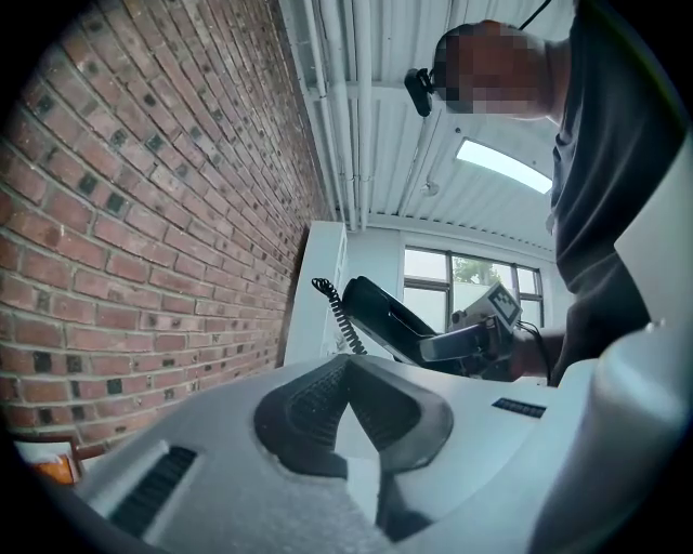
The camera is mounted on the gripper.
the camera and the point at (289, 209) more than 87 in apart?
No.

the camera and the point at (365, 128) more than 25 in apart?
Yes.

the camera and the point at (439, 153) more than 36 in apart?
Yes.

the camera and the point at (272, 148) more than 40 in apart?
No.

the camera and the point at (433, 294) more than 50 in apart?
Yes.

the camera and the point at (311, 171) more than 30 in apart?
Yes.

